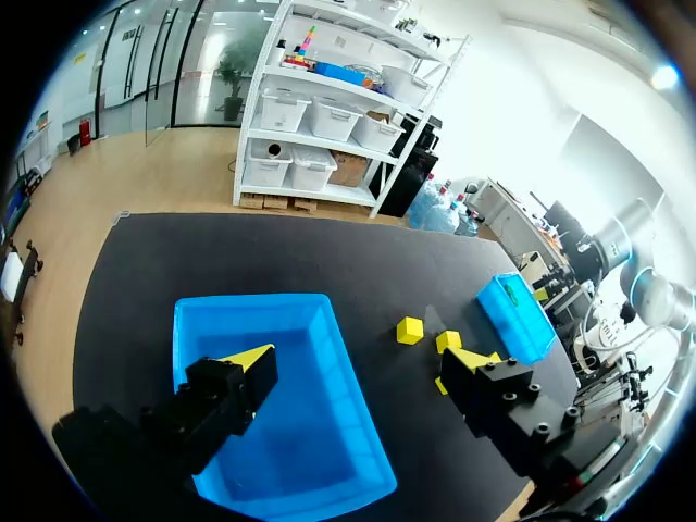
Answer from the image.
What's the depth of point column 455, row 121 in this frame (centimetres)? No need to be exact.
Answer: 203 centimetres.
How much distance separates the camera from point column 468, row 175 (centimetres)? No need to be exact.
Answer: 262 centimetres.
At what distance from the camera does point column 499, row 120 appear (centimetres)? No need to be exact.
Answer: 207 centimetres.
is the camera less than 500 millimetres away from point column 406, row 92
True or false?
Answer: False.
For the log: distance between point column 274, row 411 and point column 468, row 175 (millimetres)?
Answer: 3171 millimetres.
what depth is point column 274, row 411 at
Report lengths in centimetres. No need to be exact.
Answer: 20 centimetres.
